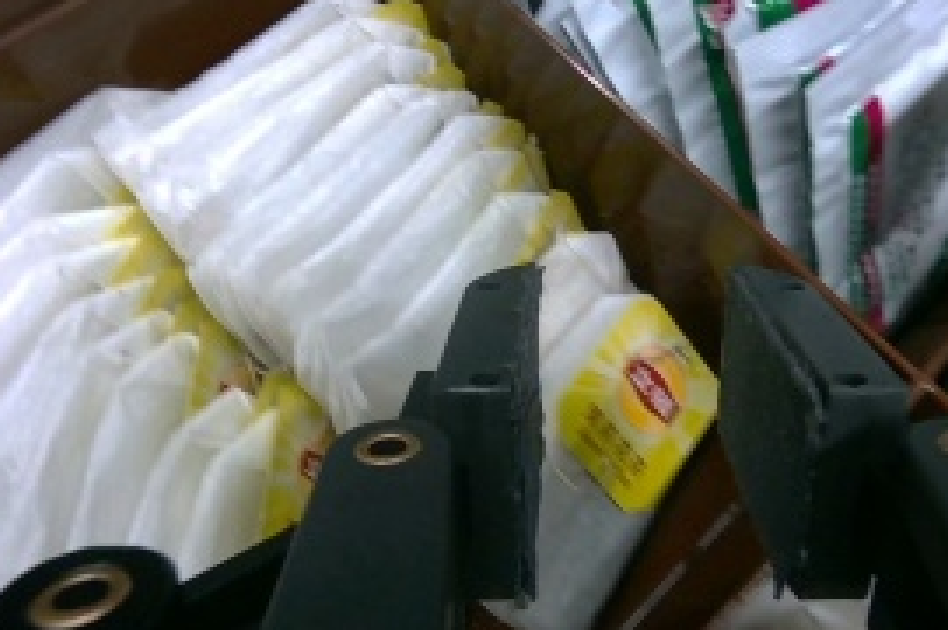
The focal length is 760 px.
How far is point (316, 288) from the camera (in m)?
0.117
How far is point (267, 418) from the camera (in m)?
0.118
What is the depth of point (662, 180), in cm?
12.7
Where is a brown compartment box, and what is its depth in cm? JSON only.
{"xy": [124, 19], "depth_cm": 11.8}
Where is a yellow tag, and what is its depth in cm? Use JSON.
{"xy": [638, 400], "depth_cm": 13.3}
